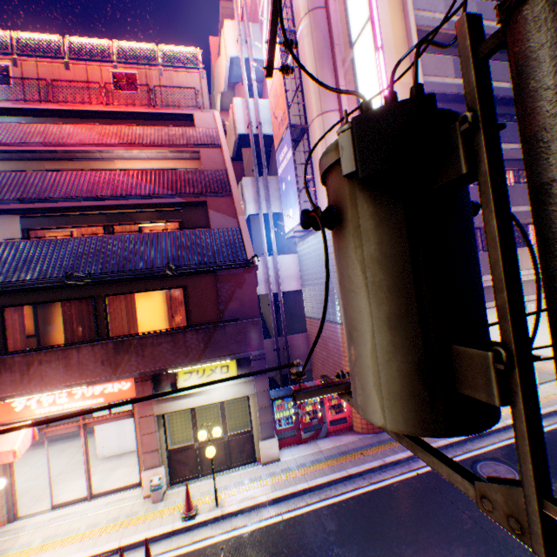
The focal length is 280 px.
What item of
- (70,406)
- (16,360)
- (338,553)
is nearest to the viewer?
(338,553)

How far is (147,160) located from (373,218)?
1552 cm

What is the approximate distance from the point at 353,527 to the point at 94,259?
1083 centimetres

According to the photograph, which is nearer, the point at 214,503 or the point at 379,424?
the point at 379,424

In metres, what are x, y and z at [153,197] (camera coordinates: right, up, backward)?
(-4.96, 3.20, -11.05)

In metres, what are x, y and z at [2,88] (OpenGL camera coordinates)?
(-14.16, 9.75, -14.27)

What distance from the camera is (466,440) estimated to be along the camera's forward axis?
10.4 metres

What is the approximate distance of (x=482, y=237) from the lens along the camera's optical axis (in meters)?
15.0

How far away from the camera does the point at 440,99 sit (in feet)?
47.4

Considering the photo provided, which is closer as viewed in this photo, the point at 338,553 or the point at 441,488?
the point at 338,553

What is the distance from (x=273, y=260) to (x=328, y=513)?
36.8 ft

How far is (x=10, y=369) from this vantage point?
7.82 meters

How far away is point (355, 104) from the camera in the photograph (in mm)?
12055

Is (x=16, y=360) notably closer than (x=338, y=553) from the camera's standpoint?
No

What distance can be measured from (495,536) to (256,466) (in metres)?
6.99

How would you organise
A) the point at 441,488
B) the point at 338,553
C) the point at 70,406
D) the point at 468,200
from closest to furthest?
1. the point at 468,200
2. the point at 338,553
3. the point at 441,488
4. the point at 70,406

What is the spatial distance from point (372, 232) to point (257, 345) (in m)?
8.55

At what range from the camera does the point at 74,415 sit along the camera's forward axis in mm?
2197

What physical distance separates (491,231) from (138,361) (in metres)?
9.51

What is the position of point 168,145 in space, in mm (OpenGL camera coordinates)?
(-5253, 6333, -13289)

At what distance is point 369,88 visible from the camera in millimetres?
10977

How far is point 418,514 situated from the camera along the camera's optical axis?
760 centimetres

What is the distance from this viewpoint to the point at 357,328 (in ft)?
5.21
